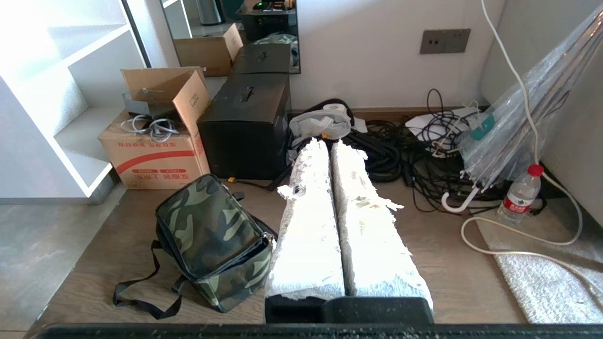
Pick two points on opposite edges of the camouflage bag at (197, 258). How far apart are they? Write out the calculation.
Real size ≈ 28.7 cm
Edge pixels: (157, 237), (257, 289)
Apparent size = √((257 − 157)² + (289 − 237)²) = 113 px
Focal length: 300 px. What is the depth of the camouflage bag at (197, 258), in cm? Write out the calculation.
Depth = focal length × real size / apparent size = 300 × 28.7 / 113 = 76.2 cm
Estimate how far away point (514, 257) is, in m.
0.823
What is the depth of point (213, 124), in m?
0.968
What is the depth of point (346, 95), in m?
1.330
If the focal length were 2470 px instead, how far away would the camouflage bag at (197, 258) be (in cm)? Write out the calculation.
Depth = focal length × real size / apparent size = 2470 × 28.7 / 113 = 627.3 cm
